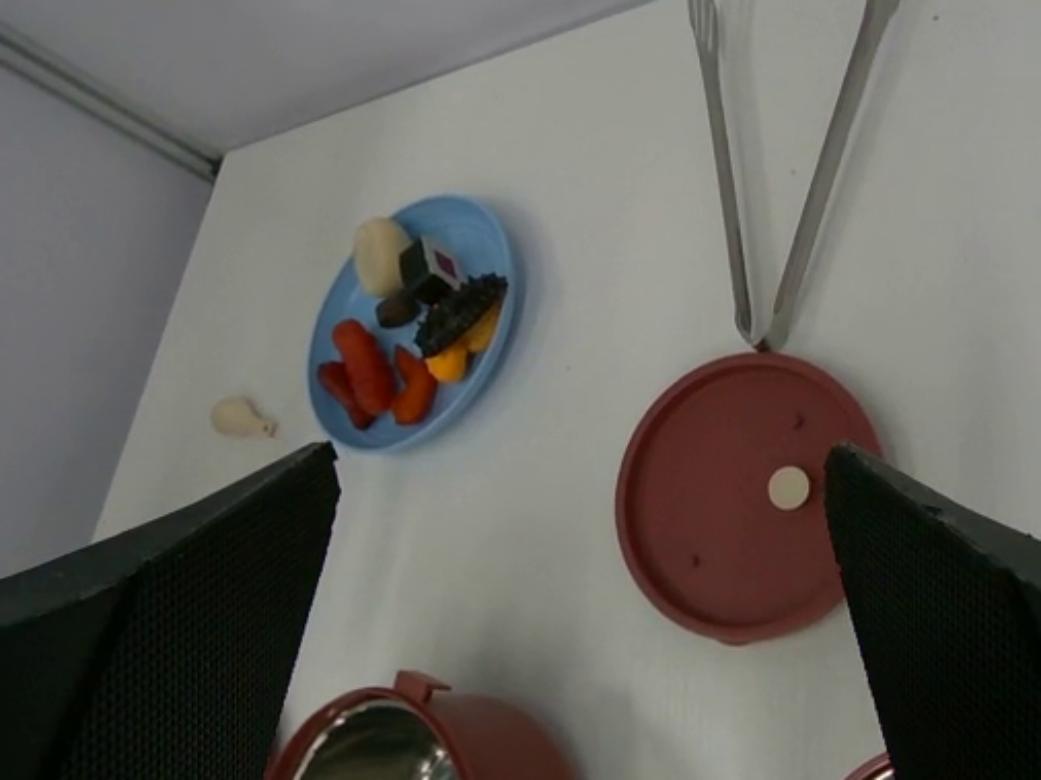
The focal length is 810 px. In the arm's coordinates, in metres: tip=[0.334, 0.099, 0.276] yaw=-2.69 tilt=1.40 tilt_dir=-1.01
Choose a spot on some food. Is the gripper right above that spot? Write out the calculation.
Food: at (371, 375)
Where the gripper would land: (917, 641)
Offset right in the image ≈ -0.330 m
Offset up in the image ≈ 0.202 m
Image right, in the arm's axes = (cos(yaw), sin(yaw)) = (cos(-2.69), sin(-2.69)) = (-0.900, -0.436)
Image up, in the arm's axes = (-sin(yaw), cos(yaw)) = (0.436, -0.900)
Move = offset right × image right + offset up × image up = -0.330 × (-0.900, -0.436) + 0.202 × (0.436, -0.900) = (0.385, -0.038) m
New position = tip + move = (0.334, 0.099) + (0.385, -0.038) = (0.719, 0.061) m
Length of the move = √(0.385² + (-0.038)²) = 0.387 m
Lined up (within 0.02 m)? 0.387 ≥ 0.02, so no
